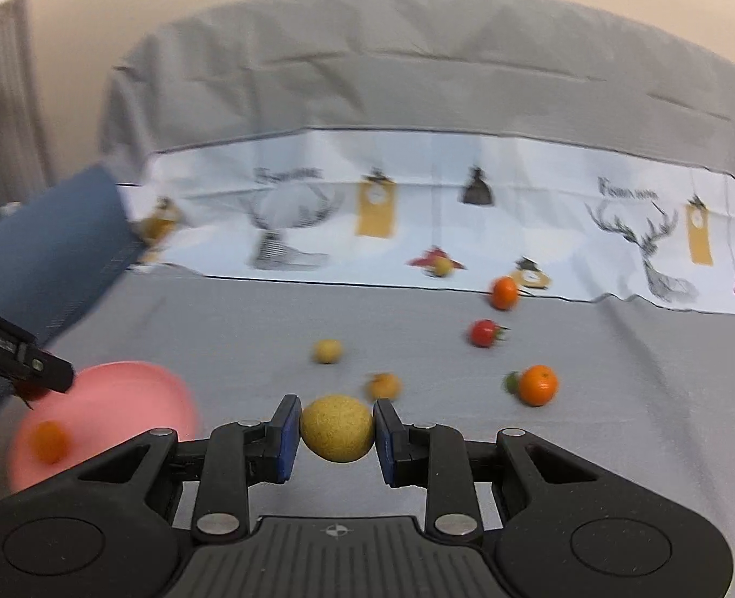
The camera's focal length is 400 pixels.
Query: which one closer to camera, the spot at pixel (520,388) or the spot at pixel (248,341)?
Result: spot at pixel (520,388)
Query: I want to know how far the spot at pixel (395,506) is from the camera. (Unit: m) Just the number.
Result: 0.275
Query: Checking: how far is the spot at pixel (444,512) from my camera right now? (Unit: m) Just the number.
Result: 0.061
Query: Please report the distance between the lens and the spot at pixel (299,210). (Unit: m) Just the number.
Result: 0.657
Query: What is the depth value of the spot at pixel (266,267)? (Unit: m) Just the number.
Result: 0.584
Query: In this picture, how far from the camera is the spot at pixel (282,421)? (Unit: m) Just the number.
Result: 0.110
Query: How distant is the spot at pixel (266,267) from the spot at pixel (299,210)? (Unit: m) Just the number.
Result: 0.131
